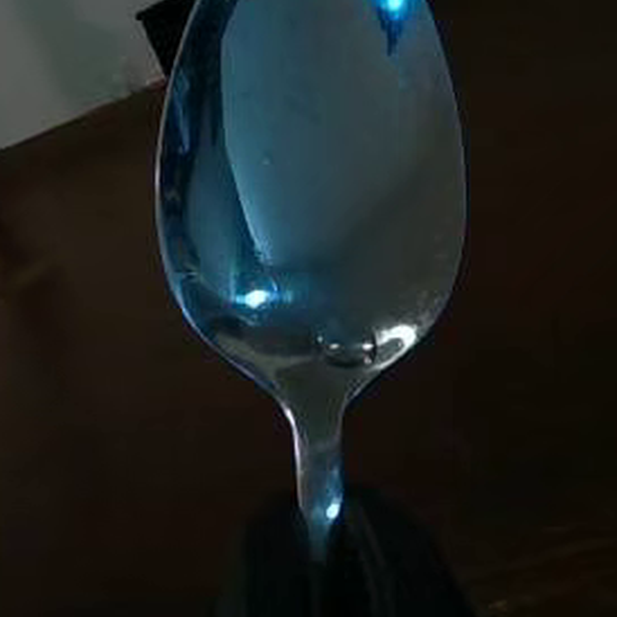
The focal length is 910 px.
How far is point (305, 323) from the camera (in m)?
0.118
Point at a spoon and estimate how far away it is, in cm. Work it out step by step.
Pixel: (311, 140)
Edges: (161, 232), (464, 217)
Span in the image = sqrt((464 - 161)**2 + (232 - 217)**2) = 303 px
Real span ~ 4.1 cm
Depth = focal length * real span / span in the image = 910 * 4.1 / 303 = 12.3 cm
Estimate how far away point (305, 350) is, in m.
0.118
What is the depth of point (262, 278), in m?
0.119
